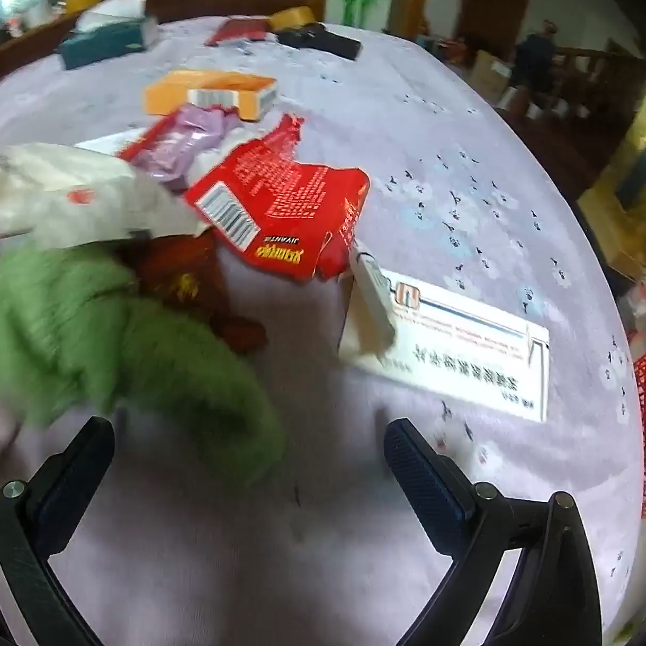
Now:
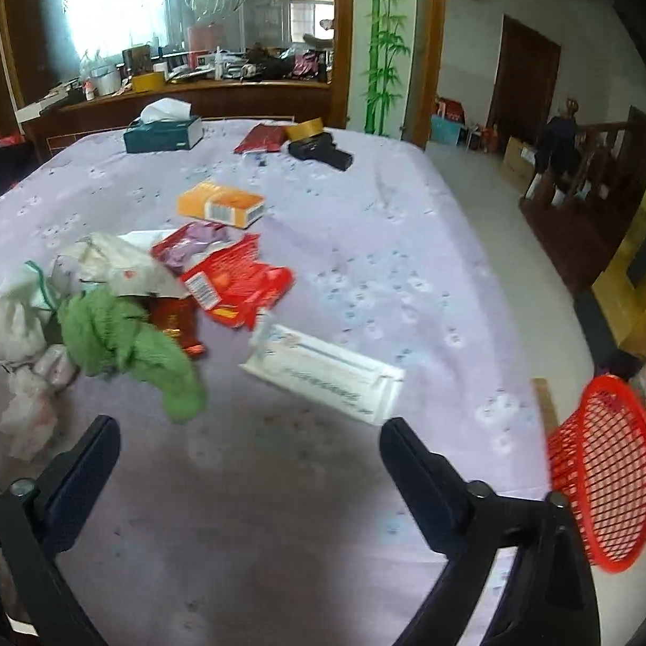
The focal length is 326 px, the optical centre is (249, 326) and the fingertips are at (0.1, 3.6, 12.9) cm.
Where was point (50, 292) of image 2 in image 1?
out of view
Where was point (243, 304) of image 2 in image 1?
[309, 235]
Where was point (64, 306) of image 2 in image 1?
out of view
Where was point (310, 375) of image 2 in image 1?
[456, 357]
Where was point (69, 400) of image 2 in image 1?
[22, 470]
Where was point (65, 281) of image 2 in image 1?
out of view
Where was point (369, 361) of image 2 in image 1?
[511, 318]
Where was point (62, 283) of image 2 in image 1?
out of view
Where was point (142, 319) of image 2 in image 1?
[129, 291]
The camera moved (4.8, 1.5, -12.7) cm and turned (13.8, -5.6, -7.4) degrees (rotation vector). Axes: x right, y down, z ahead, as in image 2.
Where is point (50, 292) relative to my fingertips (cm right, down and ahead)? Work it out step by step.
Match in image 1: out of view, so can't triangulate
Depth ~ 25.0 cm
Right of the camera ~ -17.8 cm
Down from the camera ~ -3.0 cm
Offset = (right, down, depth) - fingertips = (-17.8, -3.0, 25.0) - (0.1, 3.6, 12.9) = (-17.9, -6.6, 12.1) cm
Would the fingertips close on that exact spot? no
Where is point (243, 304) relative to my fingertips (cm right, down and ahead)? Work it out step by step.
Match in image 1: (309, 235)
Lens distortion: small
Without the rotation = (309, 235) rotated by (-13.8, 5.6, 7.4) degrees = (346, 325)
Disparity in x = 346 - 243 = 103 px
Pixels from centre = 346 - 249 = 97 px
Depth = (focal length * move right - pixels from centre * move ahead) / disparity = (326 * 4.8 - 97 * (-12.7)) / 103 = (1564.8 - (-1231.9)) / 103 = 2796.7 / 103 = 27.2 cm
Right of the camera = (x - centre x) * depth / focal length = (243 - 249) * 27.2 / 326 = -0.5 cm
Down from the camera = (y - centre y) * depth / focal length = (304 - 326) * 27.2 / 326 = -1.8 cm
Offset = (right, down, depth) - fingertips = (-0.5, -1.8, 27.2) - (0.1, 3.6, 12.9) = (-0.6, -5.4, 14.3) cm
Would the fingertips close on that exact spot? no
